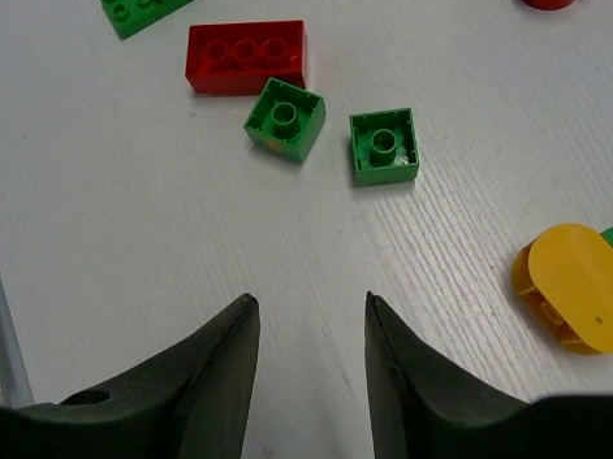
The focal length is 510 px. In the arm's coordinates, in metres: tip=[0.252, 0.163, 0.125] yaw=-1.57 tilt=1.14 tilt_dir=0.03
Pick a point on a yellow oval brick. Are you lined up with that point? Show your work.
Yellow oval brick: pixel (587, 289)
Spot straight below the gripper: (334, 338)
Gap right in the picture ≈ 0.114 m
Gap up in the picture ≈ 0.018 m
Picture right, in the arm's axes = (cos(yaw), sin(yaw)) = (cos(-1.57), sin(-1.57)) = (0.001, -1.000)
Picture up, in the arm's axes = (-sin(yaw), cos(yaw)) = (1.000, 0.001)
Move = gap right × picture right + gap up × picture up = 0.114 × (0.001, -1.000) + 0.018 × (1.000, 0.001) = (0.018, -0.114) m
Target = tip + move = (0.252, 0.163) + (0.018, -0.114) = (0.270, 0.049) m
Distance to move = √(0.018² + (-0.114)²) = 0.115 m
Lined up (within 0.02 m)? 0.115 ≥ 0.02, so no
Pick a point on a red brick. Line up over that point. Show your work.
Red brick: pixel (246, 57)
Spot straight below the gripper: (334, 338)
Gap right in the picture ≈ -0.049 m
Gap up in the picture ≈ 0.153 m
Picture right, in the arm's axes = (cos(yaw), sin(yaw)) = (cos(-1.57), sin(-1.57)) = (0.001, -1.000)
Picture up, in the arm's axes = (-sin(yaw), cos(yaw)) = (1.000, 0.001)
Move = gap right × picture right + gap up × picture up = -0.049 × (0.001, -1.000) + 0.153 × (1.000, 0.001) = (0.153, 0.049) m
Target = tip + move = (0.252, 0.163) + (0.153, 0.049) = (0.405, 0.212) m
Distance to move = √(0.153² + 0.049²) = 0.161 m
Lined up to begin with (within 0.02 m)? 0.161 ≥ 0.02, so no
